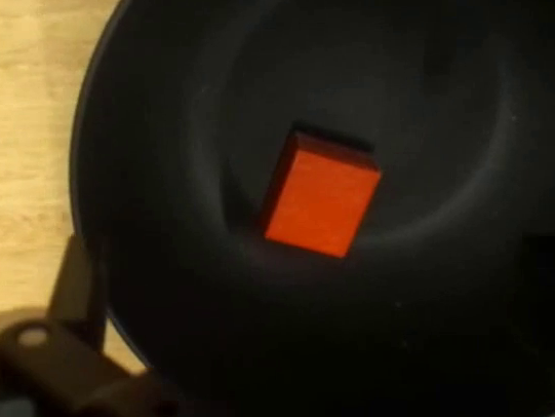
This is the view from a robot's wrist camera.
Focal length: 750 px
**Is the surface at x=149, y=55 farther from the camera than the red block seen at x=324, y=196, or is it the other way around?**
The red block seen at x=324, y=196, it's more distant.

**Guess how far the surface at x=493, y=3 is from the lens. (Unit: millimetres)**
Estimated at 235 millimetres.

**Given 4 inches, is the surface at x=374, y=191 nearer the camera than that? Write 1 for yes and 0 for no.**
0

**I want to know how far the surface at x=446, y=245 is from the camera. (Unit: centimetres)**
26.4 centimetres.

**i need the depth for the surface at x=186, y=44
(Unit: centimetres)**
The depth is 21.4 centimetres.

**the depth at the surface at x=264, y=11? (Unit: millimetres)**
Roughly 230 millimetres from the viewpoint.

